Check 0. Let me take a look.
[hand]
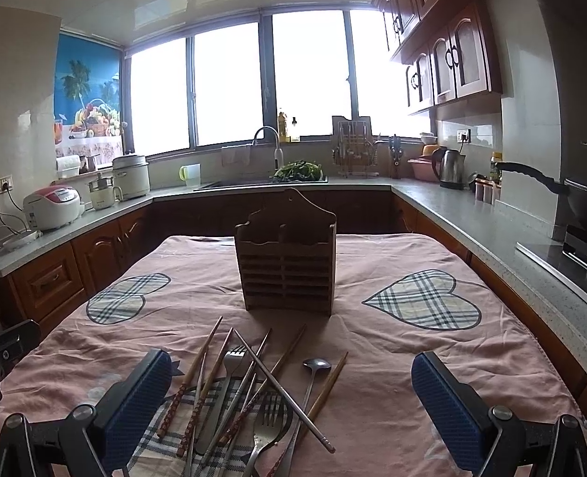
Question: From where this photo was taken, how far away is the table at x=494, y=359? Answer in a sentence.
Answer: It's about 28.5 centimeters away.

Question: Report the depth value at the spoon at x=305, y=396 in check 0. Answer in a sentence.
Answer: The depth is 27.3 centimeters.

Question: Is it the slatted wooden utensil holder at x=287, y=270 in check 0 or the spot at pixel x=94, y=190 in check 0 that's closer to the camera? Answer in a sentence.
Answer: The slatted wooden utensil holder at x=287, y=270 in check 0 is closest.

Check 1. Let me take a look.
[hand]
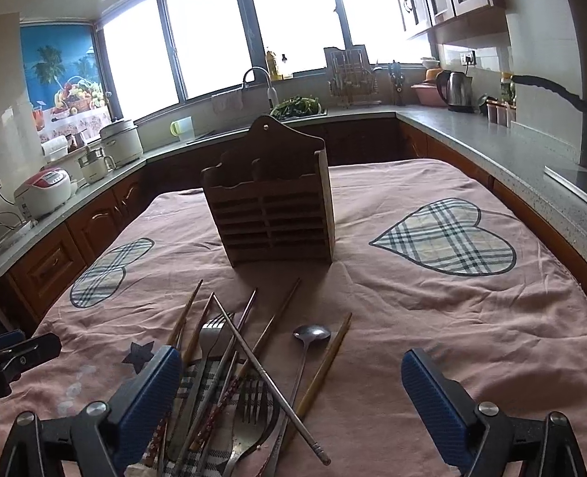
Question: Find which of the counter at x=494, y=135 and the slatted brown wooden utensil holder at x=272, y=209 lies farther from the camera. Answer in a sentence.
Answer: The counter is further away.

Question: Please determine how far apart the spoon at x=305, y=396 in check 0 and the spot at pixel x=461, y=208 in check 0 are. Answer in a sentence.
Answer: It comes to 92.8 centimeters.

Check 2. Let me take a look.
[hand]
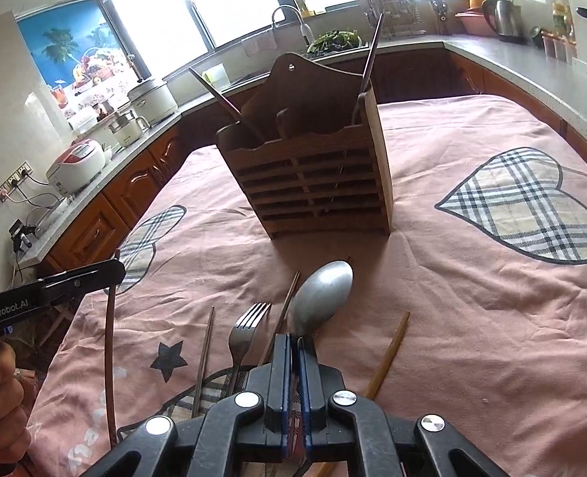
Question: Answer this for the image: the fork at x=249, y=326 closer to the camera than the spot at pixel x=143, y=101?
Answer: yep

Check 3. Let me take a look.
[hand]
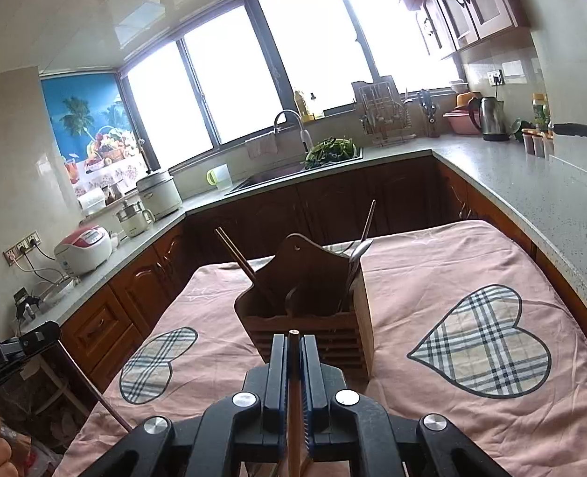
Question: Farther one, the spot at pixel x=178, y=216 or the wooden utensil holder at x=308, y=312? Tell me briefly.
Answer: The spot at pixel x=178, y=216, I'd say.

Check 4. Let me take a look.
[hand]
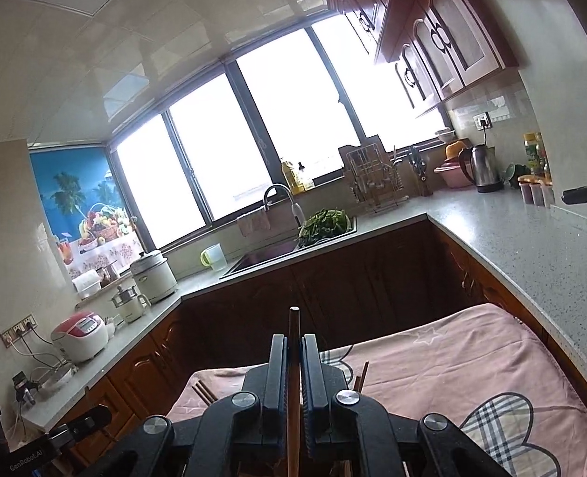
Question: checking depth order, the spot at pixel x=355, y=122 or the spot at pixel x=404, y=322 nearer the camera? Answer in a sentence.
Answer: It's the spot at pixel x=404, y=322.

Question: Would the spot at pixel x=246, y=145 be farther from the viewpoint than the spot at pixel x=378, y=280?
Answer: yep

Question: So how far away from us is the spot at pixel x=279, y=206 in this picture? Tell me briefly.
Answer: 192.9 centimeters or so.

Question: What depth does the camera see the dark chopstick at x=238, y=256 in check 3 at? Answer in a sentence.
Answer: The camera is 38.2 centimeters from the dark chopstick at x=238, y=256 in check 3.

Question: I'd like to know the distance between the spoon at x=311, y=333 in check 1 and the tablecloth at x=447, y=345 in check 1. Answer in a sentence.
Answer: The distance is about 12.5 centimeters.

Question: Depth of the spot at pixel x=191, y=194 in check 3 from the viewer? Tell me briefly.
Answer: 229.5 centimeters from the camera.

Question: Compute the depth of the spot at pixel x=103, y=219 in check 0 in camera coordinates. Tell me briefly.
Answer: Depth: 123.2 centimeters.

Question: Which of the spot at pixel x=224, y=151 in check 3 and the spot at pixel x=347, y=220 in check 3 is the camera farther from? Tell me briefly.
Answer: the spot at pixel x=224, y=151 in check 3

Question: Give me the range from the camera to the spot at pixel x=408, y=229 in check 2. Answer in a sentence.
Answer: Its depth is about 27.6 centimeters.

